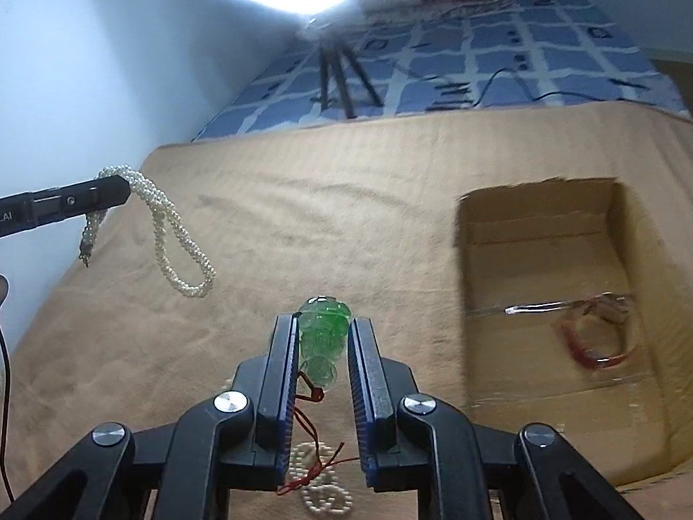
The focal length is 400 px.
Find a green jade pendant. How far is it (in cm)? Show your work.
Position in the image: (322, 320)
Endpoints: (311, 383), (328, 296)
Span in pixels = sqrt((328 - 311)^2 + (383 - 296)^2) = 89 px
Physical span ≈ 2.9 cm
Distance = focal length * physical span / span in pixels = 400 * 2.9 / 89 = 13.0 cm
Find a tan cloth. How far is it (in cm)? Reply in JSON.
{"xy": [347, 212], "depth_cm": 47.1}
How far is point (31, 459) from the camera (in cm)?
31.8
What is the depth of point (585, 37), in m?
0.70
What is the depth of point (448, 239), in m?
0.39
